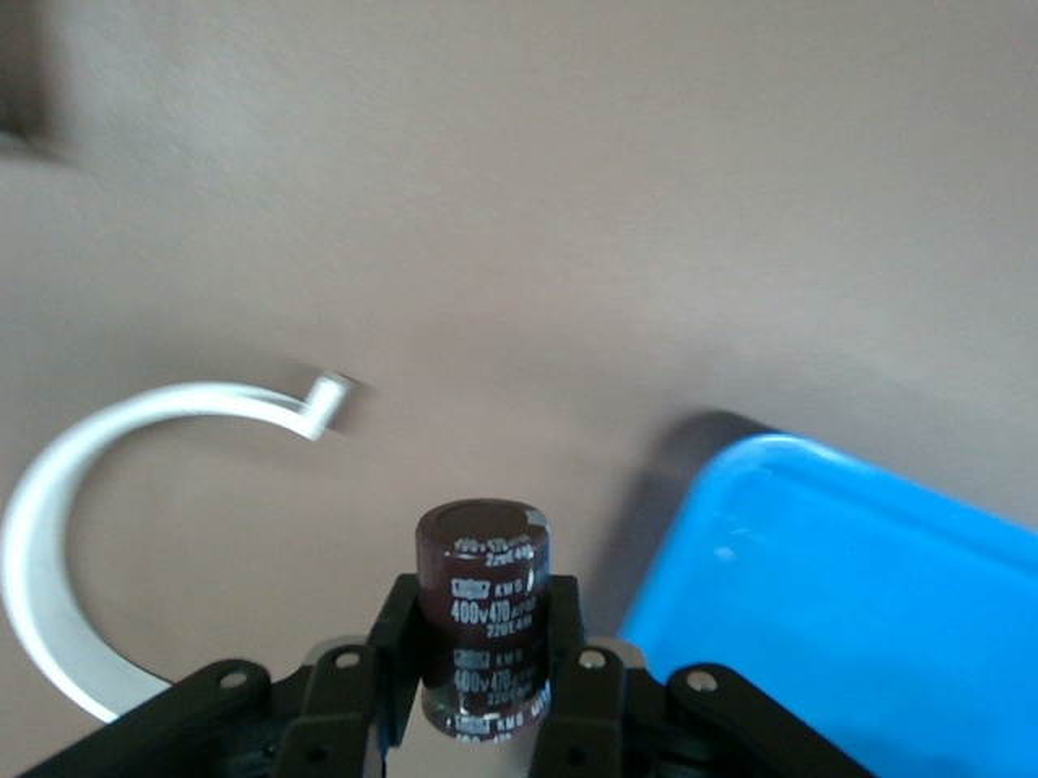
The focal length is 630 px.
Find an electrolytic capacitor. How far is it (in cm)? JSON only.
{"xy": [480, 603], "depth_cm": 12.9}
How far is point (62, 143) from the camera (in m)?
0.241
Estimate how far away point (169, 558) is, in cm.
28.2
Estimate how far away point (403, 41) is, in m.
0.247
